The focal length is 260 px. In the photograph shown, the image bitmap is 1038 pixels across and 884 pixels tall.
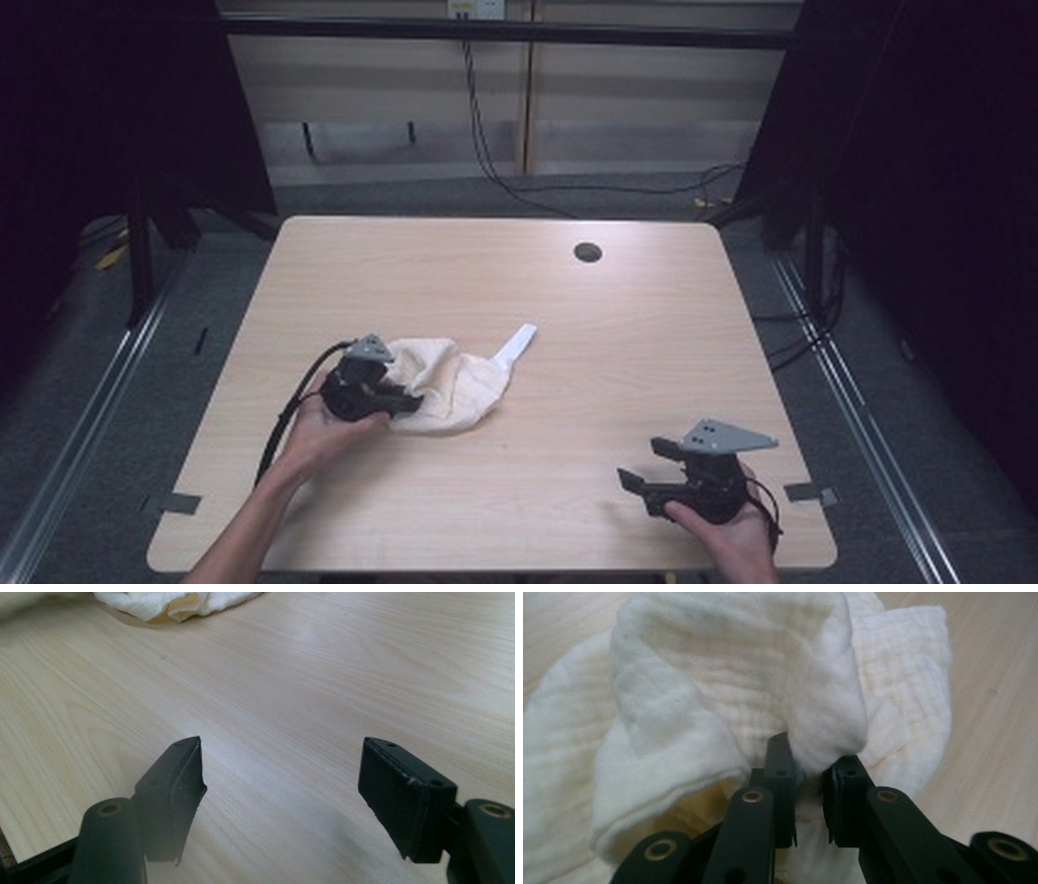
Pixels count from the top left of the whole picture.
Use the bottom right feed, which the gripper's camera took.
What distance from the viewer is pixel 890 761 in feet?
0.333

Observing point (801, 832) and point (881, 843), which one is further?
point (801, 832)

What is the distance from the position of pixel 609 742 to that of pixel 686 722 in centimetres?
2.7

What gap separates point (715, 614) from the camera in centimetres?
9.9

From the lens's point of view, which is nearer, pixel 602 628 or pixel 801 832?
pixel 801 832

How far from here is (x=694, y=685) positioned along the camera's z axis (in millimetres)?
106

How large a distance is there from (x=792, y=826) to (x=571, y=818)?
7.2cm

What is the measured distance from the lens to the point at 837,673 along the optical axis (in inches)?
3.47

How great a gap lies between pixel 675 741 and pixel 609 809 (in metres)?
0.029

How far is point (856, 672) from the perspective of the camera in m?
0.091

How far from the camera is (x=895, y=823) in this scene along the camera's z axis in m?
0.060

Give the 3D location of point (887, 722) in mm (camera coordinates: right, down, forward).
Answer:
(44, -6, 109)

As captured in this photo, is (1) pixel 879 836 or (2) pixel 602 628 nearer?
(1) pixel 879 836

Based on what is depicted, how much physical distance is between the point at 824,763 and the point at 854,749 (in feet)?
0.038

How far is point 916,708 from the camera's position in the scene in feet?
0.383

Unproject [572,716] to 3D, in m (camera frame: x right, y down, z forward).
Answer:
(-0.077, -0.008, 0.096)

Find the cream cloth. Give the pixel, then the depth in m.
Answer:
(723,684), 0.111 m

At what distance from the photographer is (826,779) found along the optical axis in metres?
0.087
